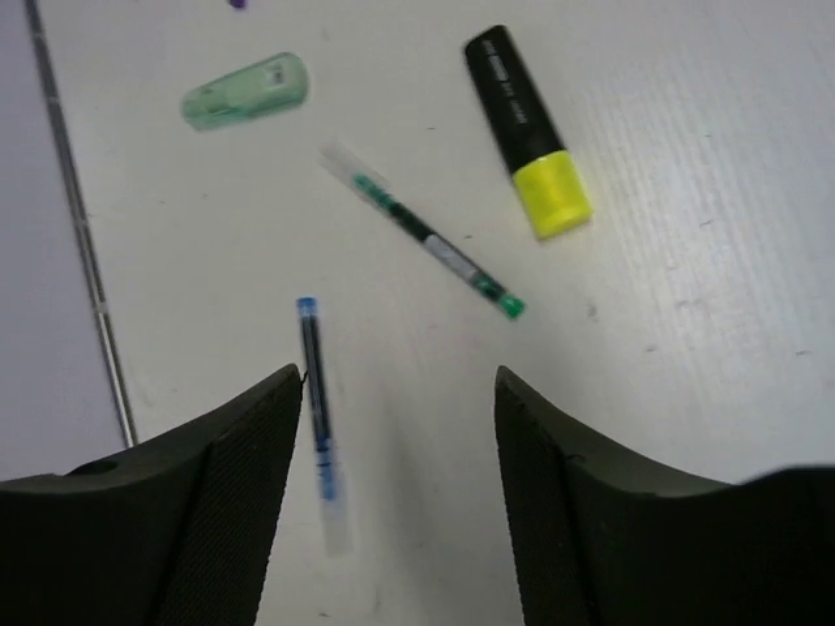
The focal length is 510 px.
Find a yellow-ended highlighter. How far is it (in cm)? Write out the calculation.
Pixel: (538, 159)
Edge pixels: (483, 32), (567, 229)
Span in the image = √((567 - 483)² + (229 - 32)²) = 214 px
Physical span ≈ 10.6 cm
Depth = focal length · physical span / span in the image = 510 · 10.6 / 214 = 25.3 cm
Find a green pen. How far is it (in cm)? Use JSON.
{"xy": [341, 162], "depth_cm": 28.5}
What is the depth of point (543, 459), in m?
0.089
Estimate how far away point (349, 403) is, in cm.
28.1
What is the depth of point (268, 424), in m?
0.116
